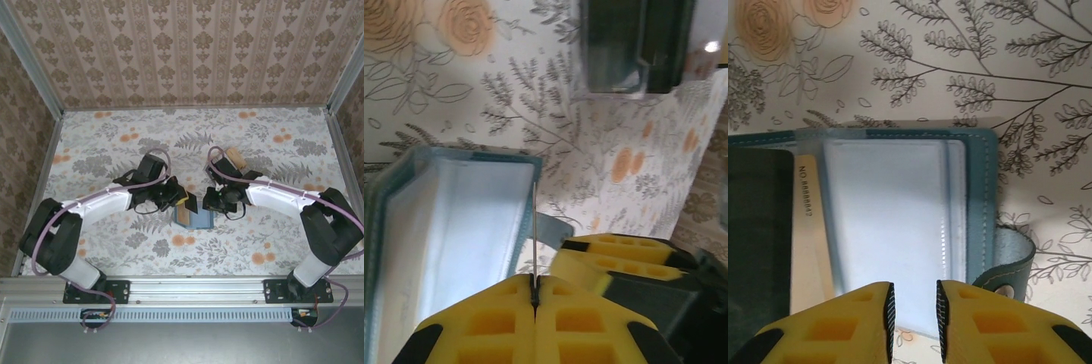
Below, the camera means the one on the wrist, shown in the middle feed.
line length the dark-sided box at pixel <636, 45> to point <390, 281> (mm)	185
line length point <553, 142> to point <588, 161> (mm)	57
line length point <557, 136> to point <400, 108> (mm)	115
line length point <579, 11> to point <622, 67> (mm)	44
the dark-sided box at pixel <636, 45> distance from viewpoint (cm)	18
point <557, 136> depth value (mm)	214
